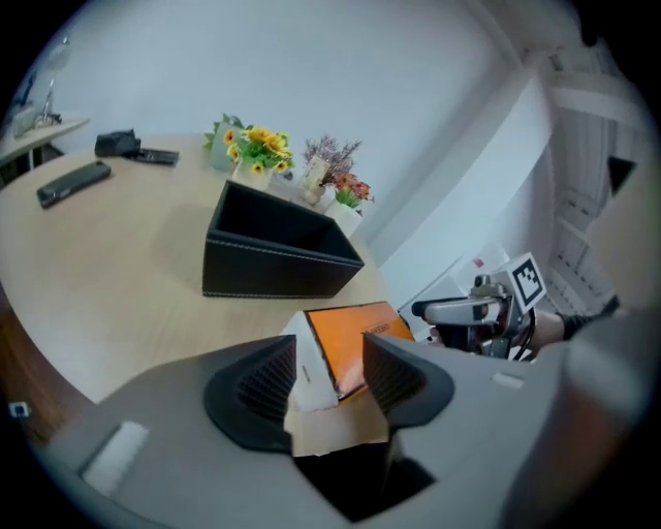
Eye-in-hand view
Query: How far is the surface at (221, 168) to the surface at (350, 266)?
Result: 0.494 m.
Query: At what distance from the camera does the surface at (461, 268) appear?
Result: 1.114 m.
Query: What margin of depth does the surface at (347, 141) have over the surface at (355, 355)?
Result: 0.605 m.
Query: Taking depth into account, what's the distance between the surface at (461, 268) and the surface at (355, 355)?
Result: 1.476 m.
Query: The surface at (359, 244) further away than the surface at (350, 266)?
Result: Yes.
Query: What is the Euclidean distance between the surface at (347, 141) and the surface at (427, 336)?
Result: 1.684 m.
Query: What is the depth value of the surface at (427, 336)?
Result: 1.259 m.
